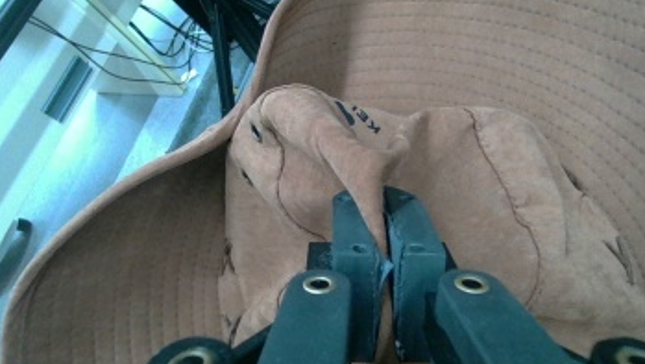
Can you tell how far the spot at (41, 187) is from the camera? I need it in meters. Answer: 1.775 m, roughly.
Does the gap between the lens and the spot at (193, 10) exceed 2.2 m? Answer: no
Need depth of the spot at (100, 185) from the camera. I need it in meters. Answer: Its depth is about 1.643 m.
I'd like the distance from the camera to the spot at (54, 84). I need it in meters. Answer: Approximately 1.246 m.
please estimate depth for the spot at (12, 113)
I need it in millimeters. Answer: It's roughly 1171 mm from the lens.
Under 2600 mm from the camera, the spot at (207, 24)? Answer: yes
